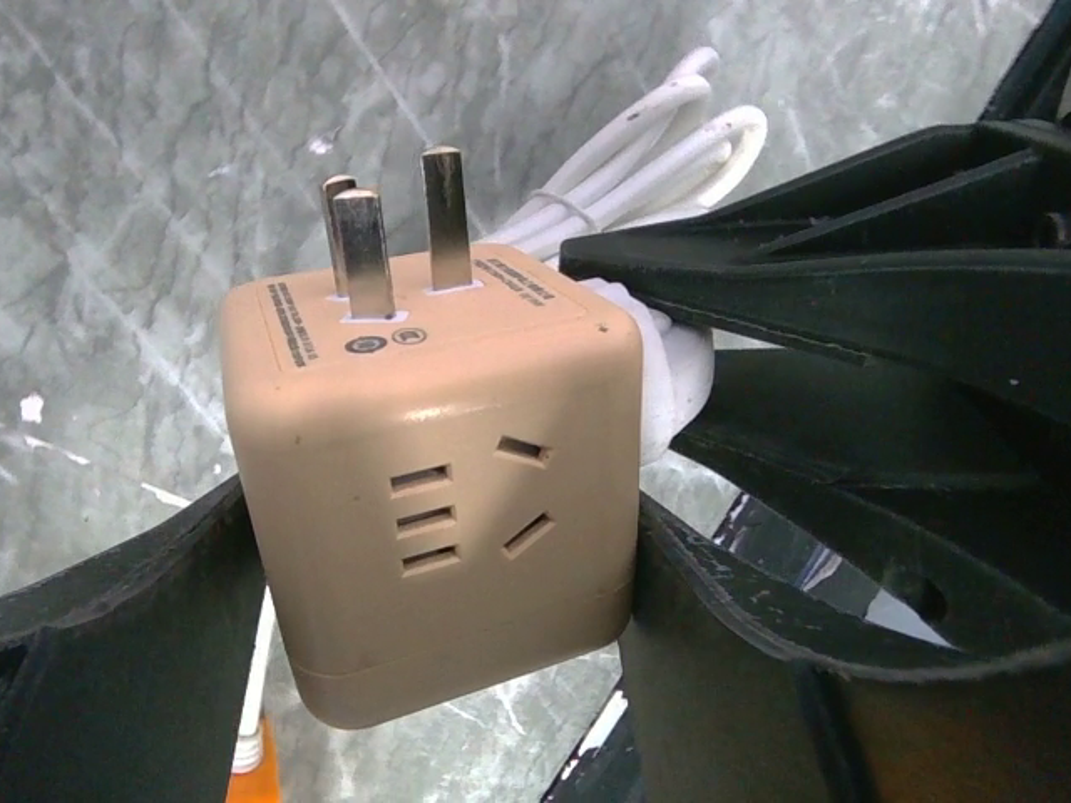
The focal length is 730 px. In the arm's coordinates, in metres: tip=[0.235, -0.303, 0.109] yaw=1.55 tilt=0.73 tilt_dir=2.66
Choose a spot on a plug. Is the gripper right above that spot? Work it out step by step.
Plug: pixel (430, 372)
Spot straight below the gripper: (445, 490)
Error right in the image ≈ -0.020 m
Error up in the image ≈ 0.036 m
Image right, in the arm's axes = (cos(yaw), sin(yaw)) = (cos(1.55), sin(1.55)) = (0.021, 1.000)
Image up, in the arm's axes = (-sin(yaw), cos(yaw)) = (-1.000, 0.021)
Move = error right * image right + error up * image up = -0.020 * (0.021, 1.000) + 0.036 * (-1.000, 0.021) = (-0.036, -0.019) m
New position = tip + move = (0.235, -0.303) + (-0.036, -0.019) = (0.199, -0.322) m
Length of the move = sqrt((-0.036)^2 + (-0.019)^2) = 0.041 m
Lined up (within 0.02 m)? 0.041 >= 0.02, so no
